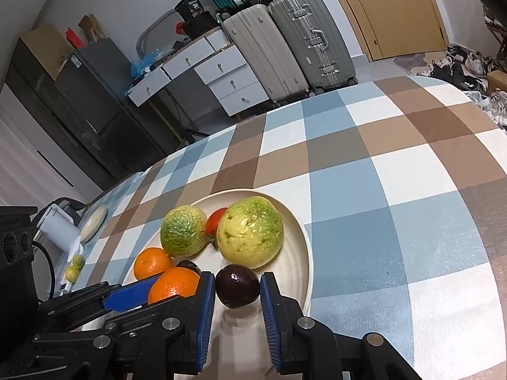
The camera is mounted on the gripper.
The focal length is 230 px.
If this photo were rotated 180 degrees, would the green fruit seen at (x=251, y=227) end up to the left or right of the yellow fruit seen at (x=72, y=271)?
left
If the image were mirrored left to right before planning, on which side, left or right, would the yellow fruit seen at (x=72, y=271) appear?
right
